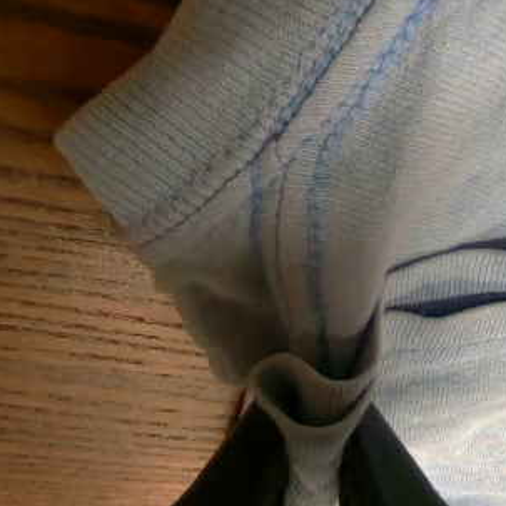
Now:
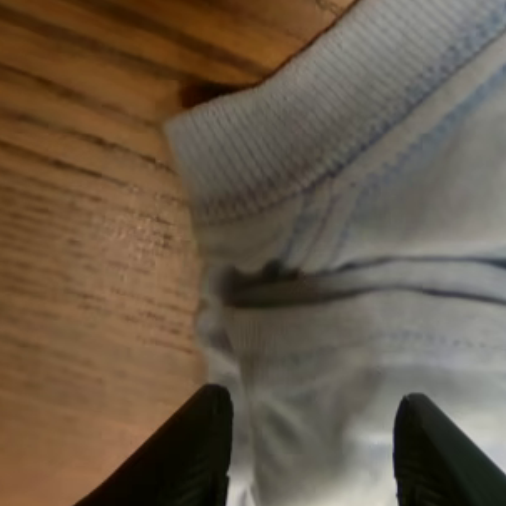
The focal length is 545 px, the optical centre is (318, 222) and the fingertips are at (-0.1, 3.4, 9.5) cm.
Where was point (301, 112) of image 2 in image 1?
[216, 65]
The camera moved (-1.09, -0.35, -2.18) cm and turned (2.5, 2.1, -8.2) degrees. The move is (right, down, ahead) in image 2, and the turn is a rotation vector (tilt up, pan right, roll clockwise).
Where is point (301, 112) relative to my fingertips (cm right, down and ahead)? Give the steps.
In image 1: (216, 65)
Lens distortion: small
Corrected for the turn = (216, 65) rotated by (-2.5, -2.1, 8.2) degrees = (218, 75)
Shift in x = 218 - 301 = -83 px
Pixels from centre = 218 - 318 = -100 px
Depth = (focal length × move right - pixels from centre × move ahead) / shift = (545 × (-1.09) - (-100) × (-2.18)) / (-83) = (-594.05 - 218) / (-83) = -812.05 / (-83) = 9.8 cm
Right of the camera = (x - centre x) × depth / focal length = (301 - 318) × 9.8 / 545 = -0.3 cm
Down from the camera = (y - centre y) × depth / focal length = (112 - 222) × 9.8 / 545 = -2.0 cm
From the fingertips = (right, down, depth) - fingertips = (-0.3, -2.0, 9.8) - (-0.1, 3.4, 9.5) = (-0.2, -5.4, 0.3) cm
Between the fingers? no
